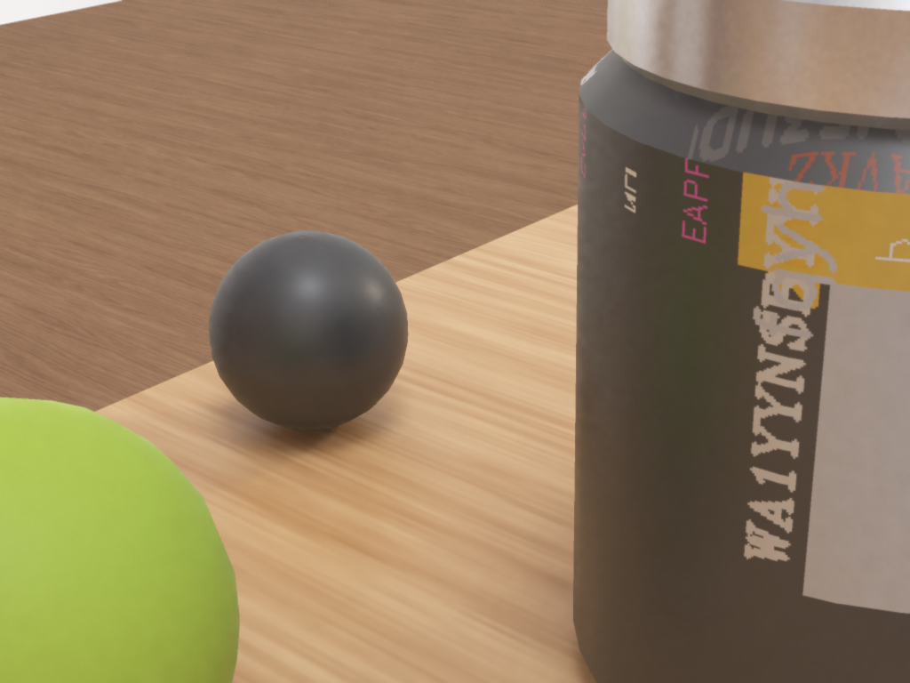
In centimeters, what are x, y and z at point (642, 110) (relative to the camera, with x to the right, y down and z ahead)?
(2.2, -2.7, 17.1)

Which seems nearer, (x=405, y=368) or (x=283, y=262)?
(x=283, y=262)

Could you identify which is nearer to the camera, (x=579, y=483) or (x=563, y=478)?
(x=579, y=483)

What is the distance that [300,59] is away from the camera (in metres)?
4.316

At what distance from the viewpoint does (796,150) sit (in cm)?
15.5

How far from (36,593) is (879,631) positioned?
0.096 m

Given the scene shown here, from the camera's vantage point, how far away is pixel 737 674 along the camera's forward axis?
18.1cm

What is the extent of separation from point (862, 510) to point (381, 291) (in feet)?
0.438

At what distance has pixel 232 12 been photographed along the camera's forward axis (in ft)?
16.322

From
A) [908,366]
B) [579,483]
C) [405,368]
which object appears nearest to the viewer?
[908,366]

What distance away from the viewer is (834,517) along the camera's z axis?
166 mm

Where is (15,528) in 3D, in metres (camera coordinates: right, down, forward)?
(-0.049, 0.021, 0.160)

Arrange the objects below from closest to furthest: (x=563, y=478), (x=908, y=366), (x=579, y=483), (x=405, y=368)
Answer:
(x=908, y=366)
(x=579, y=483)
(x=563, y=478)
(x=405, y=368)

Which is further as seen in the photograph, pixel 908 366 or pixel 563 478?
pixel 563 478

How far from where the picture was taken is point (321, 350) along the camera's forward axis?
27.2 centimetres

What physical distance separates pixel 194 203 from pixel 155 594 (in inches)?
118.25

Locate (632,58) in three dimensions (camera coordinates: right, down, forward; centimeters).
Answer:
(2.1, -3.4, 17.3)

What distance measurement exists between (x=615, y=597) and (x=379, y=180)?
305.8 cm

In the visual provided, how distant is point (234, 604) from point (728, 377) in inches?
2.70

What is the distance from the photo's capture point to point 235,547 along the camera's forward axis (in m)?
0.255

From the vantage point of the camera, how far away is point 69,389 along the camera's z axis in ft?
7.470

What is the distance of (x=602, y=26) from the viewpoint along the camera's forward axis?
4635 millimetres

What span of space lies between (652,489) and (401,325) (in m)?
0.110
